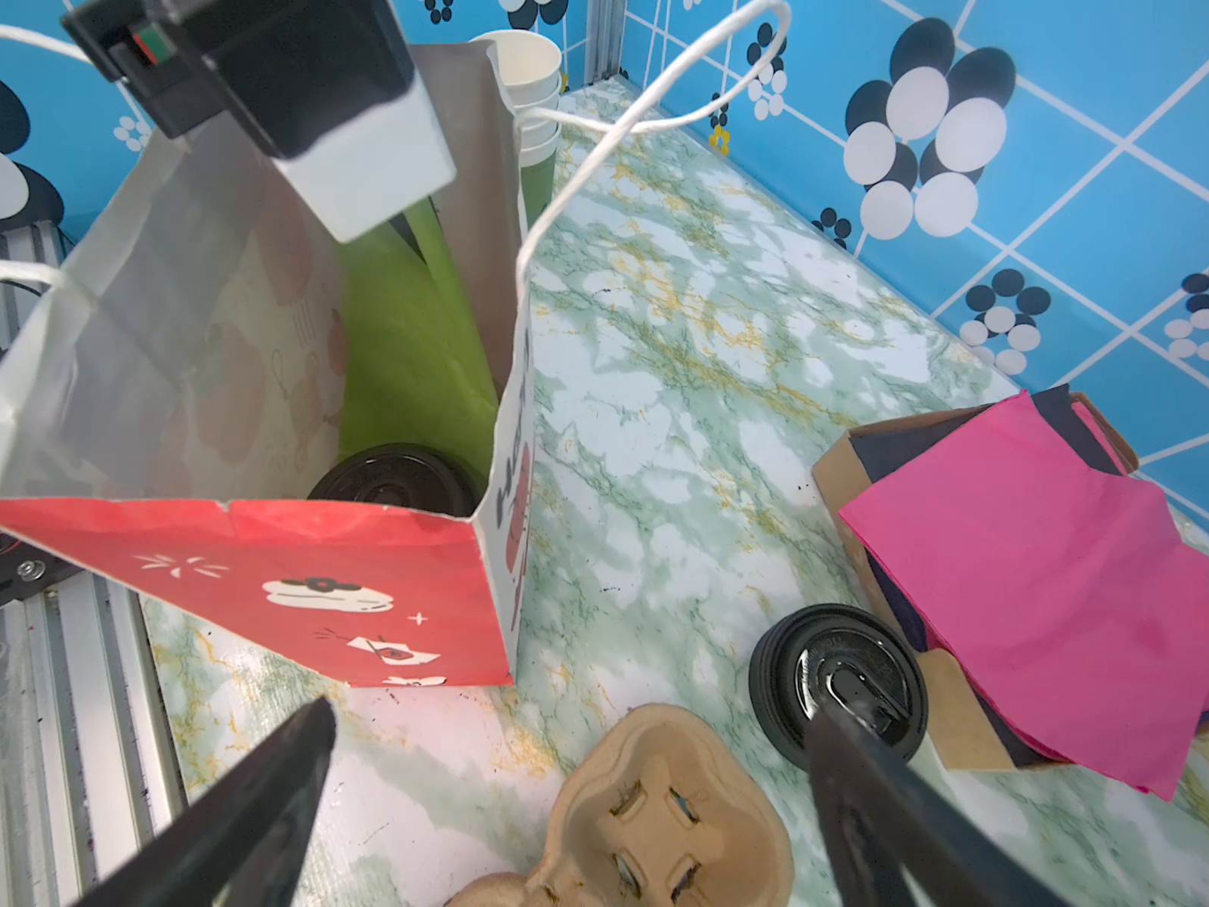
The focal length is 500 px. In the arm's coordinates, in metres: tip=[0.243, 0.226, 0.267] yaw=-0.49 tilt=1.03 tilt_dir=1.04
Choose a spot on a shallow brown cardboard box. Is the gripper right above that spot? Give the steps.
Shallow brown cardboard box: at (962, 732)
Going straight down, the gripper lands at: (534, 765)
Offset right in the image ≈ 0.253 m
Offset up in the image ≈ 0.012 m
Image right, in the arm's axes = (cos(yaw), sin(yaw)) = (cos(-0.49), sin(-0.49)) = (0.882, -0.471)
Image up, in the arm's axes = (-sin(yaw), cos(yaw)) = (0.471, 0.882)
Move = offset right · image right + offset up · image up = 0.253 · (0.882, -0.471) + 0.012 · (0.471, 0.882) = (0.229, -0.109) m
Goal = tip + move = (0.243, 0.226) + (0.229, -0.109) = (0.472, 0.117) m
Length of the move = √(0.229² + (-0.109)²) = 0.254 m
Lined up (within 0.02 m)? 0.254 ≥ 0.02, so no
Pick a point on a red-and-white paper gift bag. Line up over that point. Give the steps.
Red-and-white paper gift bag: at (151, 432)
Going straight down, the gripper lands at: (534, 765)
Offset right in the image ≈ -0.135 m
Offset up in the image ≈ 0.085 m
Image right, in the arm's axes = (cos(yaw), sin(yaw)) = (cos(-0.49), sin(-0.49)) = (0.882, -0.471)
Image up, in the arm's axes = (-sin(yaw), cos(yaw)) = (0.471, 0.882)
Move = offset right · image right + offset up · image up = -0.135 · (0.882, -0.471) + 0.085 · (0.471, 0.882) = (-0.079, 0.139) m
Goal = tip + move = (0.243, 0.226) + (-0.079, 0.139) = (0.164, 0.365) m
Length of the move = √((-0.079)² + 0.139²) = 0.160 m
Lined up already (within 0.02 m)? 0.160 ≥ 0.02, so no
